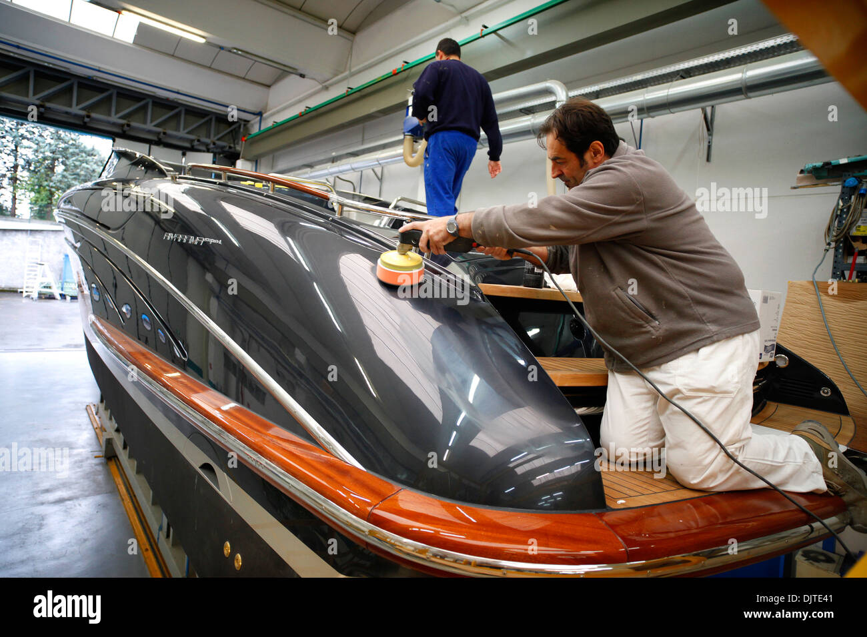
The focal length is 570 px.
1. Confirm or deny: the white work trousers at <719, 412> is wider than 0.19 m.
yes
